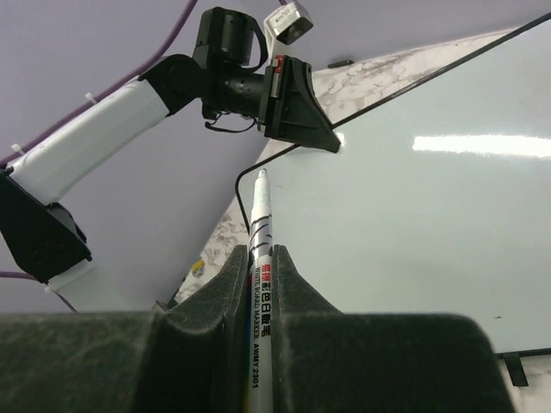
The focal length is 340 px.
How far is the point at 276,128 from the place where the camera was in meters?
0.42

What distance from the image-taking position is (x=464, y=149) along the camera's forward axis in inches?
14.80

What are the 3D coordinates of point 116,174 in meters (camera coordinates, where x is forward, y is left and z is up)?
(0.723, 0.347, 0.074)

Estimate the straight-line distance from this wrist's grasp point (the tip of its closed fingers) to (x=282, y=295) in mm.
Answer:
60

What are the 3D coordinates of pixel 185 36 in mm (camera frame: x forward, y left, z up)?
(771, 212, 396)

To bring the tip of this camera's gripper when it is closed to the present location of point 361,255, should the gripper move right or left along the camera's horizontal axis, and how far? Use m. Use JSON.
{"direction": "right", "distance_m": 0.108}

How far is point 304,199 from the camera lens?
0.45 metres

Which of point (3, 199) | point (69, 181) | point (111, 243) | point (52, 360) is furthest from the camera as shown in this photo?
point (111, 243)

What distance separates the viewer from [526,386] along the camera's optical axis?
0.32 m

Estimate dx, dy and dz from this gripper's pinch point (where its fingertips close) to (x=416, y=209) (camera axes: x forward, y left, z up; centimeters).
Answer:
(24.1, -16.6, 1.9)

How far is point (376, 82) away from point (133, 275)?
703 millimetres

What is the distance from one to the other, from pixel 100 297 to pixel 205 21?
0.39 metres

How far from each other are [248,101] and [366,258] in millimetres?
248

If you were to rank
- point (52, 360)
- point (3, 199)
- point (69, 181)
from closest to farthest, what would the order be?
point (52, 360), point (3, 199), point (69, 181)

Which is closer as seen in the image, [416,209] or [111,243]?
[416,209]

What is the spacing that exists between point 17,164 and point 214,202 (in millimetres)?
542

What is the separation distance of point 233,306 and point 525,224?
1.210ft

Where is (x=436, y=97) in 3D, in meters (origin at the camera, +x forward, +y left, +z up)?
(0.399, -0.189, 0.132)

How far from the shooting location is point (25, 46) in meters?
0.59

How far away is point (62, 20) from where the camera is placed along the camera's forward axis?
0.62 meters

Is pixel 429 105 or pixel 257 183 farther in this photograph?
pixel 429 105

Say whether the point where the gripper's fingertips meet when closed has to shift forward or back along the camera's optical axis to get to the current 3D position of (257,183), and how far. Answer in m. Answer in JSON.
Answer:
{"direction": "forward", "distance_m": 0.026}

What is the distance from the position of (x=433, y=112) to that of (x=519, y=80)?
8.8 centimetres

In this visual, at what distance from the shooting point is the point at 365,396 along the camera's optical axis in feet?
0.10

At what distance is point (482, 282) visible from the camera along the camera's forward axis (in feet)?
1.17

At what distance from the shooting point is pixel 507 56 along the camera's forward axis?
368 mm
